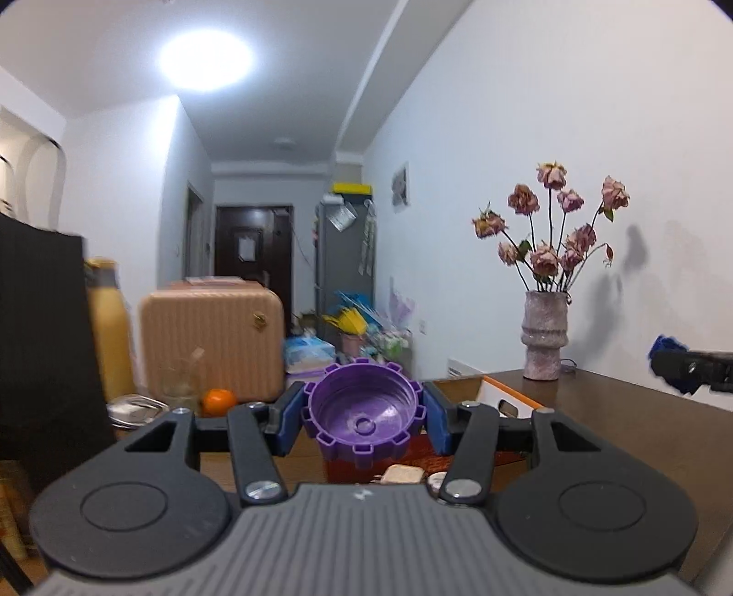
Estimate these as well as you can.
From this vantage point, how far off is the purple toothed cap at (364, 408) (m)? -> Roughly 0.150 meters.
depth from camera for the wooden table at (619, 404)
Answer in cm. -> Roughly 59.9 centimeters.
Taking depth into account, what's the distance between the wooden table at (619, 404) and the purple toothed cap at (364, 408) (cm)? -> Roughly 74.8 centimeters.
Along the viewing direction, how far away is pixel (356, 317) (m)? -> Roughly 2.972 meters.
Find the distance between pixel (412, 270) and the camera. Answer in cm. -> Roughly 243.0 centimeters.
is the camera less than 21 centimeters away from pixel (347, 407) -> Yes.
